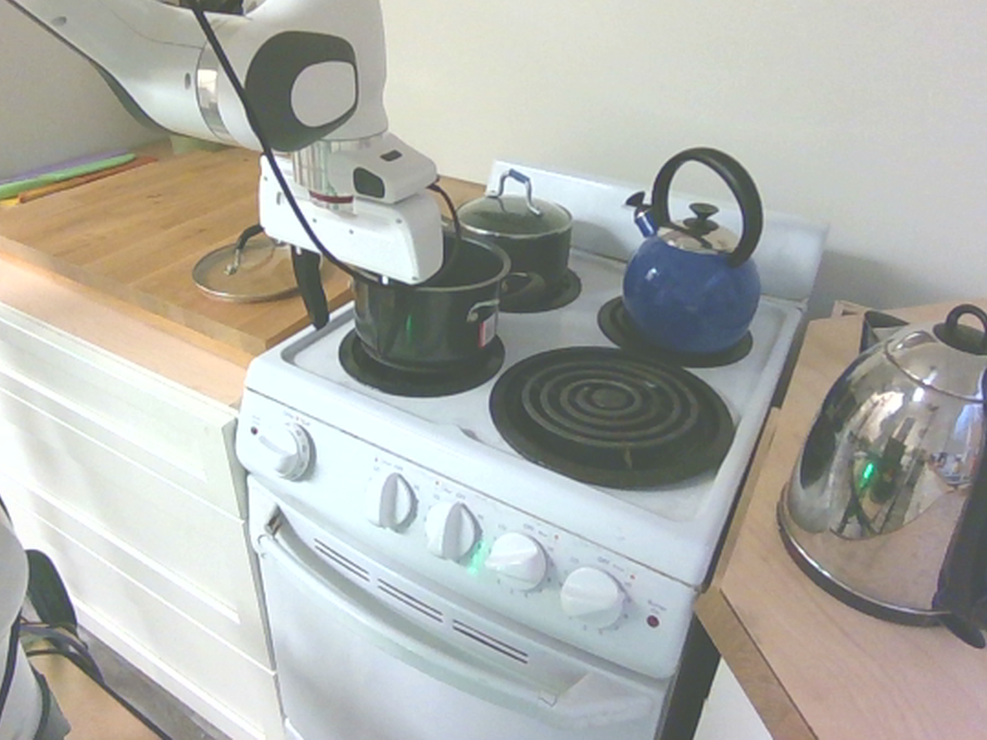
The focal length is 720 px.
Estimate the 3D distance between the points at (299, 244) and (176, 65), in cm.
22.3
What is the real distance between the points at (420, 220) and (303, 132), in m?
0.14
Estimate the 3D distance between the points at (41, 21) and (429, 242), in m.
0.32
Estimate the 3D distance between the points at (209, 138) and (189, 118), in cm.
2.1
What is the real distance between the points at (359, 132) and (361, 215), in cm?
7.5
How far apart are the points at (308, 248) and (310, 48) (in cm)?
23.1
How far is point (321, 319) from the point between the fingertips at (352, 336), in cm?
4.1
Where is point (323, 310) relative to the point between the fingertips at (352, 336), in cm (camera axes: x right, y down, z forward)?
-3.2, -2.6, 1.3
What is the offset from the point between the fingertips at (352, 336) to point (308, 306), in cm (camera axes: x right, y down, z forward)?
-4.6, -3.0, 0.3
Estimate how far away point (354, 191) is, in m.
0.61
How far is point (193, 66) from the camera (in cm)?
51.1
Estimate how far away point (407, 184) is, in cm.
60.1
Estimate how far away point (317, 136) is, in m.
0.53
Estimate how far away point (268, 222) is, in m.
0.72
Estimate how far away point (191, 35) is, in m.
0.52
